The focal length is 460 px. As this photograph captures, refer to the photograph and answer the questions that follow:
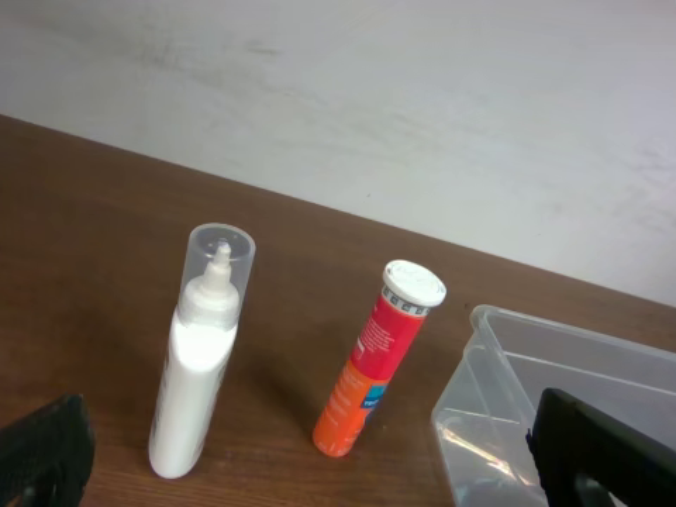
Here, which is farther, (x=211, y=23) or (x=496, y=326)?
(x=211, y=23)

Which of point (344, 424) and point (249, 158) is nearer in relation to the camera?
point (344, 424)

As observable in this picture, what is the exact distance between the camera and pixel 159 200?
49.5cm

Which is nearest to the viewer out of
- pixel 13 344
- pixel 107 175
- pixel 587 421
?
pixel 587 421

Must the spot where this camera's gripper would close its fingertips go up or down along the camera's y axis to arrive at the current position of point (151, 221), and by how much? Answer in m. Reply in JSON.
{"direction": "up", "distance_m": 0.066}

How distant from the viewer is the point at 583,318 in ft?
2.015

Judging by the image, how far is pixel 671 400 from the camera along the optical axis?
0.371m

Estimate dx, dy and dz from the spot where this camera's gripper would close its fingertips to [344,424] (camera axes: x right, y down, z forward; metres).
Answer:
(0.009, 0.072, 0.189)

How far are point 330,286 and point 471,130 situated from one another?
0.297m

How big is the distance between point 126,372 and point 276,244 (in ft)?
0.783

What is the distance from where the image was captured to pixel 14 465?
0.227 feet

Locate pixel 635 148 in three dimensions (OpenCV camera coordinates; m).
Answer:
(0.404, -0.142, 0.635)

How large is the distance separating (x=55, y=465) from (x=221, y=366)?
12.9 centimetres

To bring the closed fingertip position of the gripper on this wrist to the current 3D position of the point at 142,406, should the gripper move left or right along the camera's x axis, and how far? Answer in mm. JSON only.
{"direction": "left", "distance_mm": 115}

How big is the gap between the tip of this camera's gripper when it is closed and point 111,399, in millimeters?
229

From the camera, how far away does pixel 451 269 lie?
0.602m

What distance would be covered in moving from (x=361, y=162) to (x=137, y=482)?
18.36 inches

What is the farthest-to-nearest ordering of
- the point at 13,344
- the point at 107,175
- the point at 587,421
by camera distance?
the point at 107,175, the point at 13,344, the point at 587,421

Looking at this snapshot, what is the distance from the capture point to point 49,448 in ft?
0.256

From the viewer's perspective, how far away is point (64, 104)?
0.537 m

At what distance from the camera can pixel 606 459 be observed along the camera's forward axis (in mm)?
75

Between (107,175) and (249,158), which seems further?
(249,158)

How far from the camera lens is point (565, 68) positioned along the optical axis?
57.3 cm

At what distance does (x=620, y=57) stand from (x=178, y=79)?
0.540 meters

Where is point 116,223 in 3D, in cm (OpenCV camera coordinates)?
(-21.4, -2.9, 43.0)

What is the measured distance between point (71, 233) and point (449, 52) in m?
0.461

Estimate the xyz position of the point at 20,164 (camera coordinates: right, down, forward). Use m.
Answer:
(-0.330, -0.093, 0.456)
